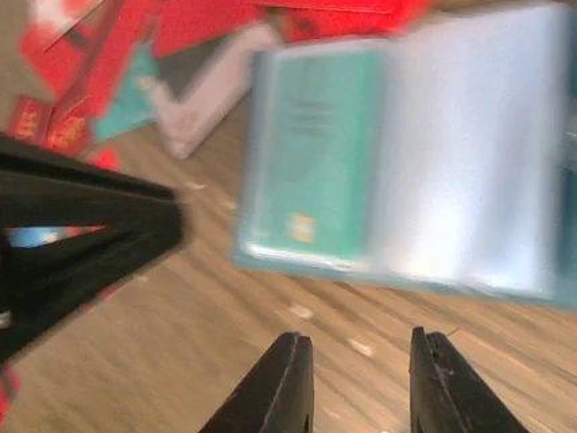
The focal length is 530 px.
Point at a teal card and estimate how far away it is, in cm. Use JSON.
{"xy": [322, 109], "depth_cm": 21.8}
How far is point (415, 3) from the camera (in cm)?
22.3
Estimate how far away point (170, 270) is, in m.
0.277
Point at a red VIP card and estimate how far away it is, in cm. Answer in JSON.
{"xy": [206, 4], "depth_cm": 29.4}
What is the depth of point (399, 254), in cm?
19.3
